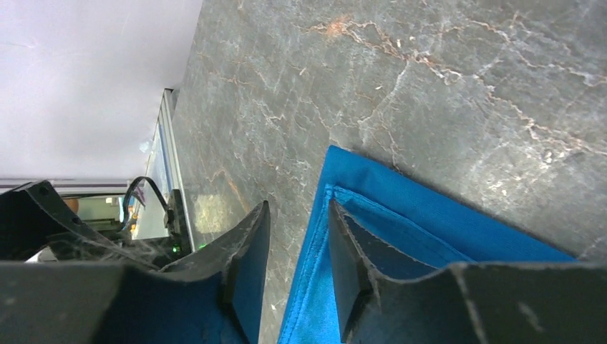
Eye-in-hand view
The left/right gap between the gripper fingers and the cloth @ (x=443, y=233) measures 6 centimetres right.
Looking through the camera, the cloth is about 12 centimetres away.
